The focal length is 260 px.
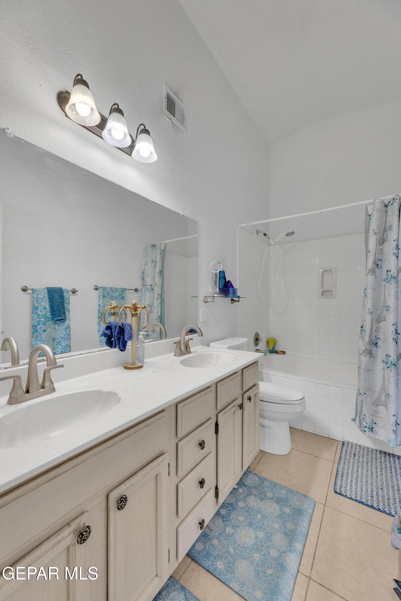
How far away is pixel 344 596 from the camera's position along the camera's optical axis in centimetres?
100

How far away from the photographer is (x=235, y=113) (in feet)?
8.11

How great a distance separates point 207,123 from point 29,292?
1.93 metres

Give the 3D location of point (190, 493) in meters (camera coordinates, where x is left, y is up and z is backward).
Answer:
(0.04, -0.80, -1.06)

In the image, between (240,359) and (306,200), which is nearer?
(240,359)

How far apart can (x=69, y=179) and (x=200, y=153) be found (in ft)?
3.97

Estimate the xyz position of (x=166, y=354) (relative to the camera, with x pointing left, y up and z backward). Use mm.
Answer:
(218, -346, -1635)

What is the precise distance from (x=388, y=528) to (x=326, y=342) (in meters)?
1.84

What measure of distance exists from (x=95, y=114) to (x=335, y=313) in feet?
9.26

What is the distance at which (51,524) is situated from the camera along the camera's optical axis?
0.58m

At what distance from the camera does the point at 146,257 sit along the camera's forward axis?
152 cm

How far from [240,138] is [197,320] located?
6.36ft

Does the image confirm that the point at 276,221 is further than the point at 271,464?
Yes

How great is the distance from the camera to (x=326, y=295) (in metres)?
2.95

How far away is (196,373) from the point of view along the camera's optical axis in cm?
121

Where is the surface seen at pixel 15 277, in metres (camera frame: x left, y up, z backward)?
(0.71, 0.09, -0.98)

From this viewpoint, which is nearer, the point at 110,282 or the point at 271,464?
the point at 110,282

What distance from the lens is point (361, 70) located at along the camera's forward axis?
226 centimetres

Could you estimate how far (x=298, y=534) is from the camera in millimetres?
1260

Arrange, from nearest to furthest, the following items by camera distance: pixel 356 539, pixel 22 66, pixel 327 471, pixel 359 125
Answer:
pixel 22 66
pixel 356 539
pixel 327 471
pixel 359 125

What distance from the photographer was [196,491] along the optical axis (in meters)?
1.10

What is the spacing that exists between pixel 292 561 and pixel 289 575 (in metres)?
0.06

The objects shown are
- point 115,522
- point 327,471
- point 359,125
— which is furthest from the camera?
point 359,125
